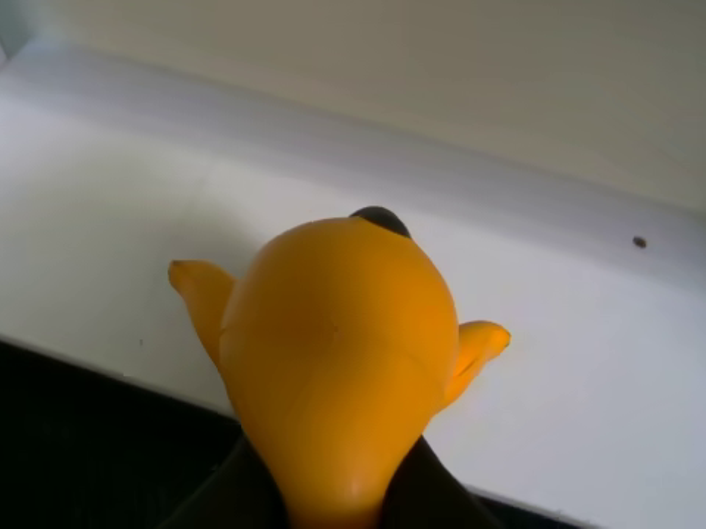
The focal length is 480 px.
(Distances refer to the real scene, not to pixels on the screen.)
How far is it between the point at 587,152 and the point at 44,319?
1.029 feet

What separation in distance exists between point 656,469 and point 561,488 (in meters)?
0.05

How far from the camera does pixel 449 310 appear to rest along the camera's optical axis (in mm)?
88

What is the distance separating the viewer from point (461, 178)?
0.996ft

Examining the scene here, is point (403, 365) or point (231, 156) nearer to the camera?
point (403, 365)

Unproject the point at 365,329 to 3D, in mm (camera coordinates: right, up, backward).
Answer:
(2, -10, -74)

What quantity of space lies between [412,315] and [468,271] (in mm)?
193

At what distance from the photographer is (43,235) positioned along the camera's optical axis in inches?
9.21

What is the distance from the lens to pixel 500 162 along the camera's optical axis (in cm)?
31.7

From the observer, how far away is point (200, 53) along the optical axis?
0.988 ft

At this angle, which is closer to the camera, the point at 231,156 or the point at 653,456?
the point at 653,456

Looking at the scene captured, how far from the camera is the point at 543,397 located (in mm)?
233

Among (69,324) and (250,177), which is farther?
(250,177)

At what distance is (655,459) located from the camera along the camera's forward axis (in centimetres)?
22.6

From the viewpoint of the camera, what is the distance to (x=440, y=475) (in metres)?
0.07

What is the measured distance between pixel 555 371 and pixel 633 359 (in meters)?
0.04

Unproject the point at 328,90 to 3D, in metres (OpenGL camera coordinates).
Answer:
(-0.016, 0.111, -0.304)

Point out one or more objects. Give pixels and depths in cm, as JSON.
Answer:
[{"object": "orange plush toy", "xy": [341, 353], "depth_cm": 7.2}]
